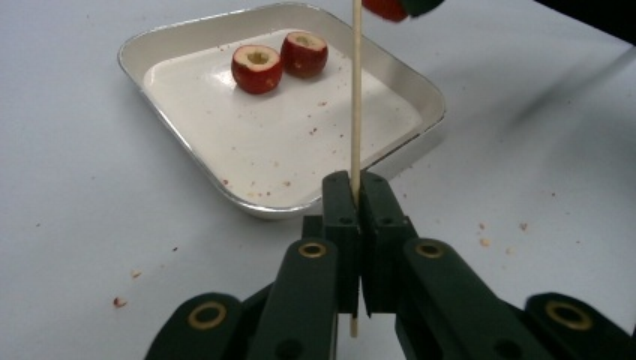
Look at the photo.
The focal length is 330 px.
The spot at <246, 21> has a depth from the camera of 22.7 cm.
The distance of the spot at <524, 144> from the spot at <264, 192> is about 17.6 cm.
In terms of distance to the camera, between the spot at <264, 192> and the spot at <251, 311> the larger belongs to the spot at <264, 192>.
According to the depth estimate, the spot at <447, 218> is 16.6 cm from the camera.
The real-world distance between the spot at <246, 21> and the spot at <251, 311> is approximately 21.8 cm.
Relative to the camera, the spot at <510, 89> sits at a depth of 25.8 cm.
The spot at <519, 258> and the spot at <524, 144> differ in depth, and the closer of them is the spot at <519, 258>.
